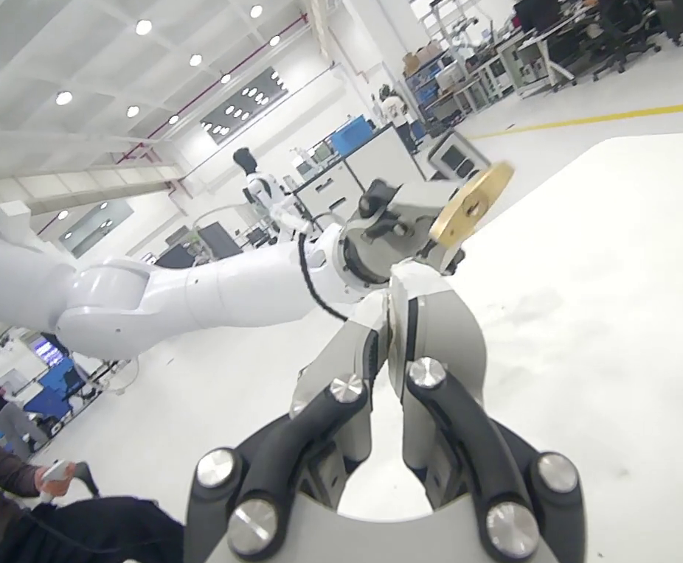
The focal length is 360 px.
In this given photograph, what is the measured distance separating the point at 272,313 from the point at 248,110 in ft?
22.124

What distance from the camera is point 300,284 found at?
41.1 centimetres

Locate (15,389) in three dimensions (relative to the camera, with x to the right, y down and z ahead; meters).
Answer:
(-4.776, 1.572, 5.148)

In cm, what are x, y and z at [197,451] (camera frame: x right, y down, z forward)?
(-95.9, 112.7, 237.0)

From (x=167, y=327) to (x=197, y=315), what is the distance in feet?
0.153

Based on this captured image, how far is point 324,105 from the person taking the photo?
20.164ft

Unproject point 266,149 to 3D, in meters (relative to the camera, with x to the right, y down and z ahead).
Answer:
(-1.277, -2.336, 6.237)

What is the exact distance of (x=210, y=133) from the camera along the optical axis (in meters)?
6.391

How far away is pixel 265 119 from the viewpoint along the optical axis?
6200 millimetres

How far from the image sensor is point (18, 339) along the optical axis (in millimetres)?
5317

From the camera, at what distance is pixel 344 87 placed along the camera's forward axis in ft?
19.961

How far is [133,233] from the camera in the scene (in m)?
6.336

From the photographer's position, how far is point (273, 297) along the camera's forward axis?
42.7 cm

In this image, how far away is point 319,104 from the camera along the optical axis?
241.85 inches

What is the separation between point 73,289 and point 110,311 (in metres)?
0.066
